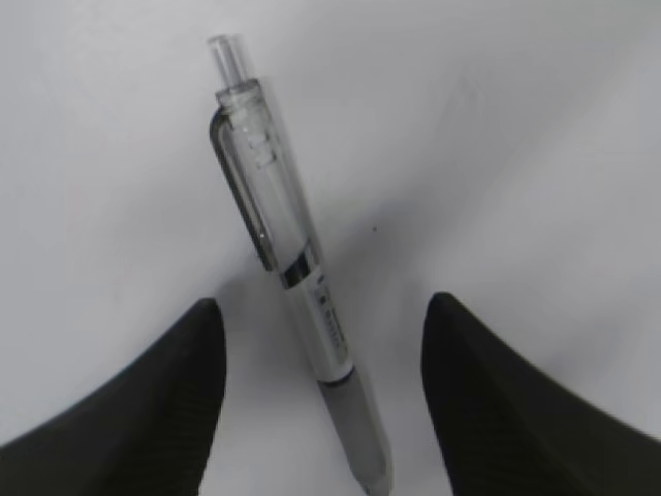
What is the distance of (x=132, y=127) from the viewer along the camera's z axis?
4.85 inches

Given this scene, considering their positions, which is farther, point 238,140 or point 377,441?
point 377,441

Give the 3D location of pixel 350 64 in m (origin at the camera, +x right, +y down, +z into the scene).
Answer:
(0.004, -0.040, 0.123)

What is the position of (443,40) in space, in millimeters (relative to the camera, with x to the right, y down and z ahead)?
(27, -46, 123)

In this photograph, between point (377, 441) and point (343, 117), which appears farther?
point (377, 441)

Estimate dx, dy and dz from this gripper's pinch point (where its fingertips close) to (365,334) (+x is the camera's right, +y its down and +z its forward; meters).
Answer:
(0.011, 0.006, 0.028)

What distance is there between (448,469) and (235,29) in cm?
10.8

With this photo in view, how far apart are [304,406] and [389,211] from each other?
0.219 ft

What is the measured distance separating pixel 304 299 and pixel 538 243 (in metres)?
0.068

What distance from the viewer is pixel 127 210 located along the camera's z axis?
0.130 m

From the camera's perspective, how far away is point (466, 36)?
12.4 cm

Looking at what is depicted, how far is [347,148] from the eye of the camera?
13.0cm

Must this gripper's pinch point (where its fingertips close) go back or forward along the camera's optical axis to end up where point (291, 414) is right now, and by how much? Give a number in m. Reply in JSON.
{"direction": "forward", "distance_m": 0.035}

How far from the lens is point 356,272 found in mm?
142

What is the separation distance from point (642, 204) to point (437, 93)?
2.69 inches

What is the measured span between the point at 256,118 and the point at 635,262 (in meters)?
0.117

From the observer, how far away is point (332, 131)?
12.8 cm

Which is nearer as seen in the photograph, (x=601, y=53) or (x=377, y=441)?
(x=601, y=53)

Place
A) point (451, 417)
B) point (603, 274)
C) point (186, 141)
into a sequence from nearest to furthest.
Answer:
point (451, 417) → point (186, 141) → point (603, 274)

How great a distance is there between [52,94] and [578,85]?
5.06 inches

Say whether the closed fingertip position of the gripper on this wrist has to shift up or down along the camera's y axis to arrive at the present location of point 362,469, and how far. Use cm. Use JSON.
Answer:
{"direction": "down", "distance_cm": 5.0}

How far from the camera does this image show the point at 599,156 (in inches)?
5.41

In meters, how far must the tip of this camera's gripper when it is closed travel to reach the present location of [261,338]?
0.032

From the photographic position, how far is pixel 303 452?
0.162 meters

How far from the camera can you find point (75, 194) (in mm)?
127

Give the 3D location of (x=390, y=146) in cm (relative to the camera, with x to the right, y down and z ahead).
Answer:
(1.5, -2.1, 13.1)

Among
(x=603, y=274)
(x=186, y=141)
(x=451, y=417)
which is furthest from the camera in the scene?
(x=603, y=274)
